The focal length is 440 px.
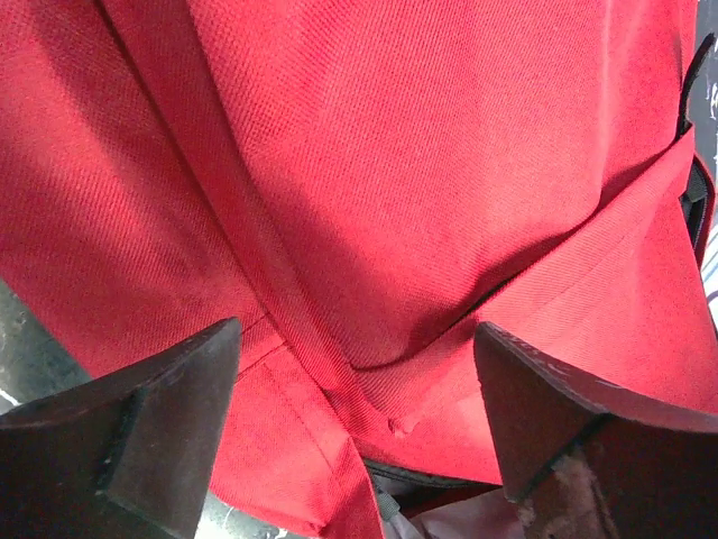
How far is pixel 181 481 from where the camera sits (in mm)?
102

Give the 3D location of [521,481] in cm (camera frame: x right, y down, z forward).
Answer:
(3.9, 5.1, 10.7)

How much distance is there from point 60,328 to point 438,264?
0.12 m

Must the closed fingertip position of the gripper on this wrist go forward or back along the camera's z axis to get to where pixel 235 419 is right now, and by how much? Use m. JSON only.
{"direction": "forward", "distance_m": 0.023}

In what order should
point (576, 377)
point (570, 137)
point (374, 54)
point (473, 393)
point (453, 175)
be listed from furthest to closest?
point (473, 393)
point (570, 137)
point (453, 175)
point (374, 54)
point (576, 377)

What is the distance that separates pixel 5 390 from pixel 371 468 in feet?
0.54

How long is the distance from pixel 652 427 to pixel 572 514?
3.3 cm

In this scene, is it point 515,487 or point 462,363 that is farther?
point 462,363

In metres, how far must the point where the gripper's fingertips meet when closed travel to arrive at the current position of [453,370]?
0.04

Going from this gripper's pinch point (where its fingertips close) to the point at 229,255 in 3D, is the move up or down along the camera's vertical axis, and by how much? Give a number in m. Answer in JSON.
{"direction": "up", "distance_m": 0.026}

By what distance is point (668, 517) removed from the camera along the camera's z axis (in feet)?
0.20

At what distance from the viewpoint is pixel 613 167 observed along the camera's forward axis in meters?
0.20

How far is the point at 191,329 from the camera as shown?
155mm

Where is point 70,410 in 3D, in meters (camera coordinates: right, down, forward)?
(-0.048, 0.022, 0.071)

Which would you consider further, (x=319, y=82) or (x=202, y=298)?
(x=202, y=298)

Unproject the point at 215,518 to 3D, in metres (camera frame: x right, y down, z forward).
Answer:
(-0.076, 0.128, 0.227)

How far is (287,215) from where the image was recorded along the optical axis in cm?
12.2

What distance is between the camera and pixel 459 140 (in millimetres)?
138

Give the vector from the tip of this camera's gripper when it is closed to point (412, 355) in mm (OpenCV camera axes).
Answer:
(20, 10, 5)

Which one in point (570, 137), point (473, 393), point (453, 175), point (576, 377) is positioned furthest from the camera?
point (473, 393)

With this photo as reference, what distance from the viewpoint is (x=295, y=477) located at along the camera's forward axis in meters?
0.19

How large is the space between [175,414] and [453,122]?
0.368ft

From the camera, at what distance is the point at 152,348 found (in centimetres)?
15.1

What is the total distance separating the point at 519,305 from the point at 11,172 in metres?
0.17

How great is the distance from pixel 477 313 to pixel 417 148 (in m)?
0.06

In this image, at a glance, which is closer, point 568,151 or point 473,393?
point 568,151

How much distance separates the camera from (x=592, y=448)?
7.5cm
